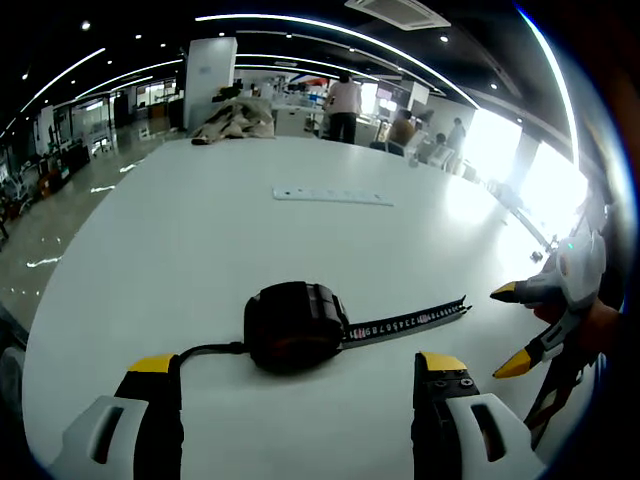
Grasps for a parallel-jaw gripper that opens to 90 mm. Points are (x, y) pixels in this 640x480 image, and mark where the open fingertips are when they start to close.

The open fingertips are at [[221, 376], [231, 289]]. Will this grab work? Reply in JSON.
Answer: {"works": false, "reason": "misses"}

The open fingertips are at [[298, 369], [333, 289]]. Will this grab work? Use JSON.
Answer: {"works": true}

